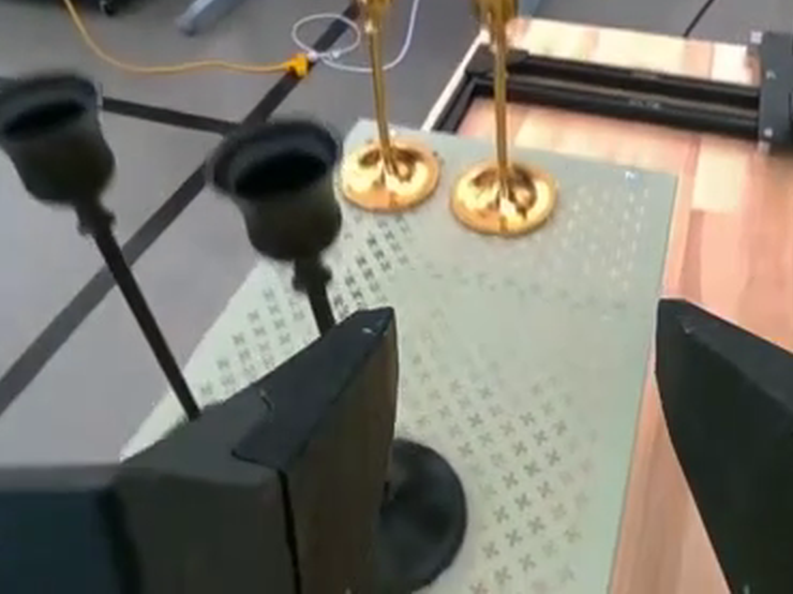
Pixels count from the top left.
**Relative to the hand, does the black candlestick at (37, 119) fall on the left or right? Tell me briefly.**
Should be left.

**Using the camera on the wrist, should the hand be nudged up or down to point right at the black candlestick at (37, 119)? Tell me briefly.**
Move the hand up.

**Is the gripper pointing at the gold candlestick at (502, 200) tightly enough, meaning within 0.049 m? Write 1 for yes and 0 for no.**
0

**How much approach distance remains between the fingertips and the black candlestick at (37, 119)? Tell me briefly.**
0.079 m forward.

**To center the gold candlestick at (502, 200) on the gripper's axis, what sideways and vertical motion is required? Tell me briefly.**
The gripper should go 0.009 m right and 0.082 m down.

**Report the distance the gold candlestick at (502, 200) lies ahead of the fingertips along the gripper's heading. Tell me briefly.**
0.306 m ahead.

